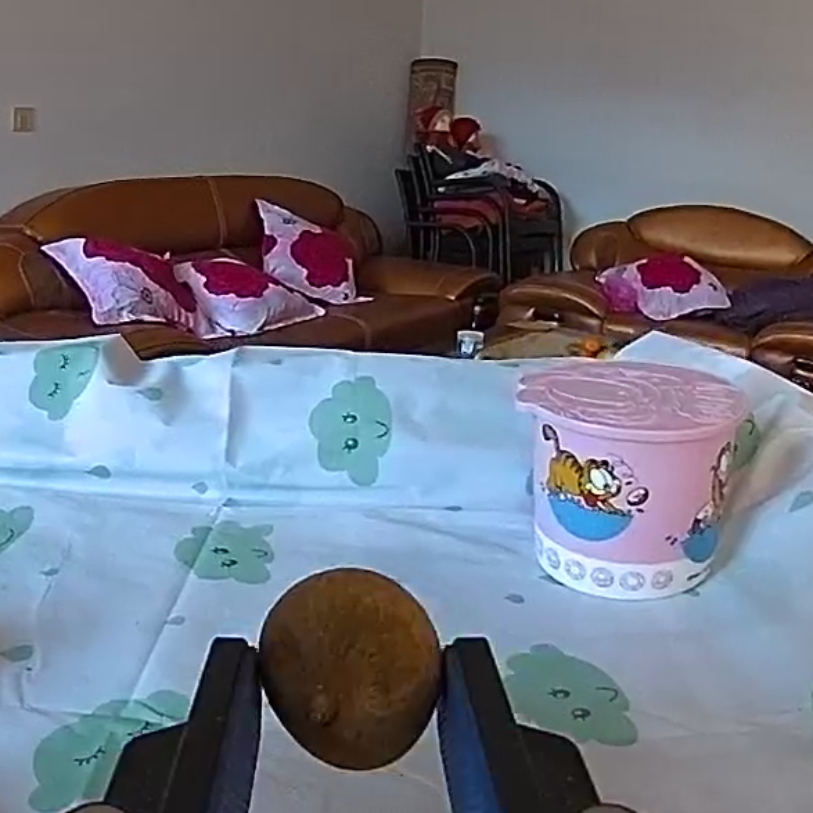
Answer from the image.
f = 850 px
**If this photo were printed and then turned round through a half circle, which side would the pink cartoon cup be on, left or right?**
Left.

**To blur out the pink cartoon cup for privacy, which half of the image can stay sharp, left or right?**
Left.

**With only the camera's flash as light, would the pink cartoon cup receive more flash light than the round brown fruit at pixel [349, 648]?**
No.

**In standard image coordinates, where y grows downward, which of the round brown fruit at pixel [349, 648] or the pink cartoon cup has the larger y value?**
The round brown fruit.

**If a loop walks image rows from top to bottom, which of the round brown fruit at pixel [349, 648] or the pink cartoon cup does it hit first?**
The pink cartoon cup.

